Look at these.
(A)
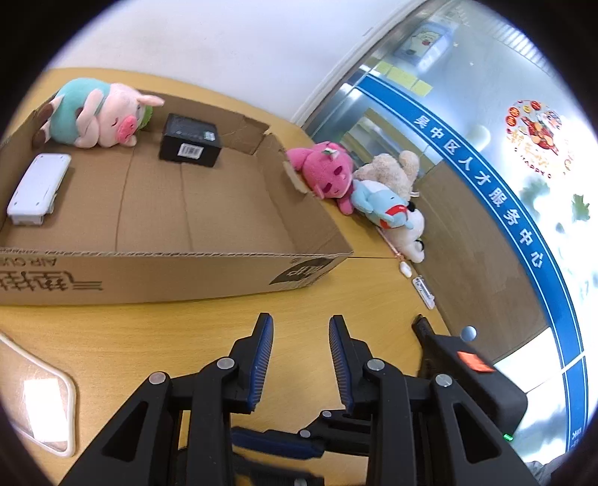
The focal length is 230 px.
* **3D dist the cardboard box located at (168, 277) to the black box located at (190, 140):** 24cm
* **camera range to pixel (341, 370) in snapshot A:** 8cm
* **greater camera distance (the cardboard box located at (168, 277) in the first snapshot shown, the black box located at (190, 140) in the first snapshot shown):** the black box
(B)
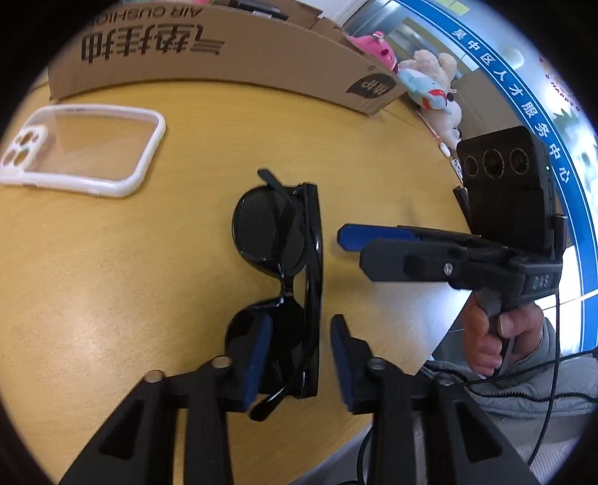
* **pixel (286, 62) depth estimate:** 17cm
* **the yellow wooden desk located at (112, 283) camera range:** 9cm
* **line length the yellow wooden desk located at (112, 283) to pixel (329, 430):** 17cm
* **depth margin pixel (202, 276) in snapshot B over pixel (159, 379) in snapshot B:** 6cm
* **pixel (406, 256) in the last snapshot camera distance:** 10cm
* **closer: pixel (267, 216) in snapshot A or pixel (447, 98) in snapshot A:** pixel (267, 216) in snapshot A
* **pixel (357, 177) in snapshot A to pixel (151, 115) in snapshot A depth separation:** 44cm
